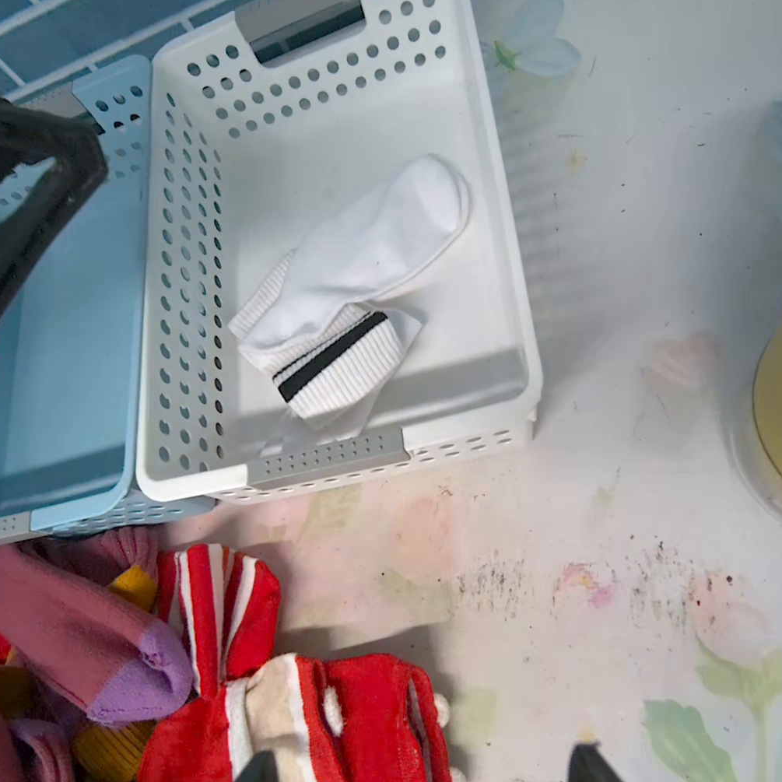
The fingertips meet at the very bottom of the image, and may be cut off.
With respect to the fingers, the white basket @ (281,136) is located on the left.
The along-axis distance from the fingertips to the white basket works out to 41.4 cm.
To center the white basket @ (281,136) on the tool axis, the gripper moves 10.5 cm left and 12.2 cm up.
